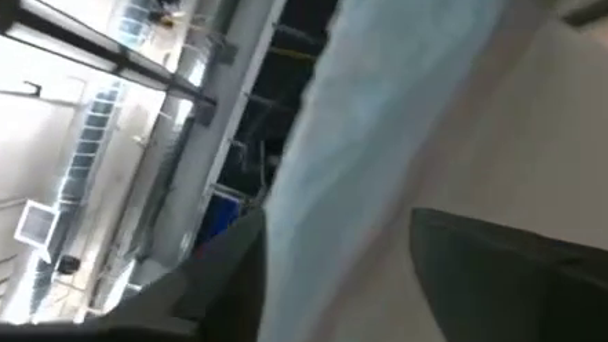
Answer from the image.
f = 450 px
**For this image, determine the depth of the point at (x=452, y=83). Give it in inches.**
5.1

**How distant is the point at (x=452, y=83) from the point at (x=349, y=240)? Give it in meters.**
0.055

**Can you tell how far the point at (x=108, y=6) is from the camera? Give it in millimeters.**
3728

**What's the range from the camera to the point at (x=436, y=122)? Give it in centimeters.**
13.0

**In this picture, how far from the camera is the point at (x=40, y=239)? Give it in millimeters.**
3804

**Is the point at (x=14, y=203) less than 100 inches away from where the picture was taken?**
Nope.

